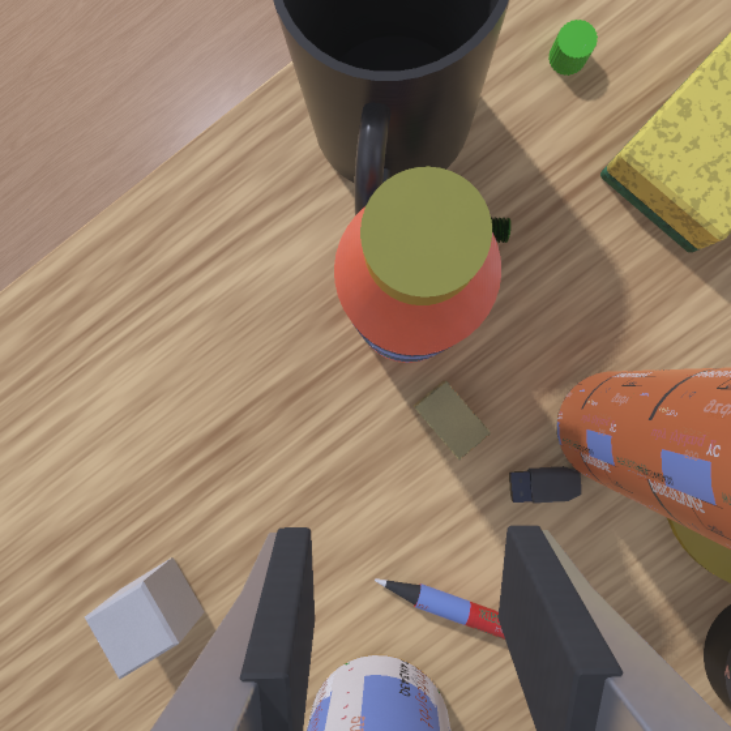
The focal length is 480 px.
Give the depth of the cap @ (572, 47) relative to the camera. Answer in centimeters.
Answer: Seen from the camera, the cap @ (572, 47) lies at a depth of 22.4 centimetres.
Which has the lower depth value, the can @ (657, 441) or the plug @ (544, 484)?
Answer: The nearer to the camera, of the can @ (657, 441) and the plug @ (544, 484), is the can.
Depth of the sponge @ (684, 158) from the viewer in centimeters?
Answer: The sponge @ (684, 158) lies at roughly 20.8 centimetres from the camera.
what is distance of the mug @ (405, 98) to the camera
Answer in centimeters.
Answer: As far as I can tell, the mug @ (405, 98) is 16.0 centimetres from the camera.
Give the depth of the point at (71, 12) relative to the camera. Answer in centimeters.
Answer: The z-distance from the camera to the point at (71, 12) is 125.1 centimetres.
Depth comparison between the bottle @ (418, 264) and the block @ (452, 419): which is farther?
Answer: Comparing the block @ (452, 419) and the bottle @ (418, 264), the more distant object is the block.
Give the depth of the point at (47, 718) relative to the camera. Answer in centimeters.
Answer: The point at (47, 718) has a depth from the camera of 24.2 centimetres.
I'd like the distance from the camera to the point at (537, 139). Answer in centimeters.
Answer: The point at (537, 139) sits 23.6 centimetres from the camera.
